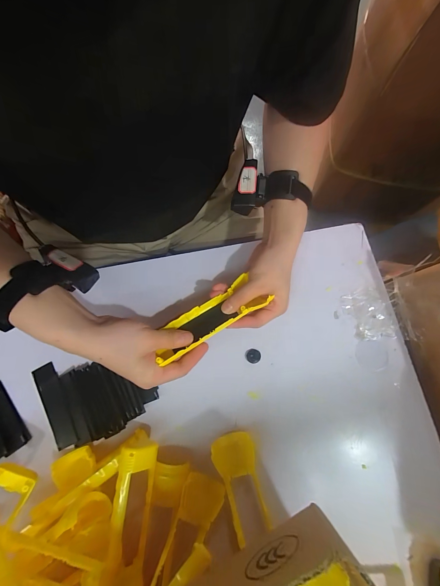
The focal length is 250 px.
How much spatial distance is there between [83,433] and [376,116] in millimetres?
969

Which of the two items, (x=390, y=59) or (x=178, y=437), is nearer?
(x=178, y=437)

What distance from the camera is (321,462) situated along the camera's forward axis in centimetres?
32.6

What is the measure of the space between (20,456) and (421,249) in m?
0.875

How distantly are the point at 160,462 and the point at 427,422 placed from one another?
0.351 meters

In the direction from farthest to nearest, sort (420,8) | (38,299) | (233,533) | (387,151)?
(387,151) > (420,8) > (233,533) > (38,299)

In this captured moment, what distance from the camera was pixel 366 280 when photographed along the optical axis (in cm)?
38.2

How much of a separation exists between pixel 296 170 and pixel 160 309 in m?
0.266

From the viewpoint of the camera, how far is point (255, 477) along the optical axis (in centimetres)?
31.2

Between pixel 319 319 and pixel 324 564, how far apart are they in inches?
10.28

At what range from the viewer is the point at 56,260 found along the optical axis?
31.0 cm

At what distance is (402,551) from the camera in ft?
0.998

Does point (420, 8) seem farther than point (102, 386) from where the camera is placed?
Yes

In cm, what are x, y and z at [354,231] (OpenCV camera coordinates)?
(21.6, -9.9, 40.4)

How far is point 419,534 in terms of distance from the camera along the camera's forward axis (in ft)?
1.008

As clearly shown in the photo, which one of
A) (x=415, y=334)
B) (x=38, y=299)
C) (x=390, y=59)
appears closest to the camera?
(x=38, y=299)

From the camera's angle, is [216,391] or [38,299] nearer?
[38,299]

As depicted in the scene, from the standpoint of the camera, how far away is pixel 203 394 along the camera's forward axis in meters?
0.344

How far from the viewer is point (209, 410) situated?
0.335 metres

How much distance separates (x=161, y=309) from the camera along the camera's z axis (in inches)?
14.82

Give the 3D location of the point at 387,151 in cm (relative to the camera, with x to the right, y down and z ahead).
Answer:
(50.4, -42.5, 75.9)

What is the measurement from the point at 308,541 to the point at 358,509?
18.5 cm

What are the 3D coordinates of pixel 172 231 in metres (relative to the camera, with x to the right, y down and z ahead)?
(-0.076, -0.100, 0.408)
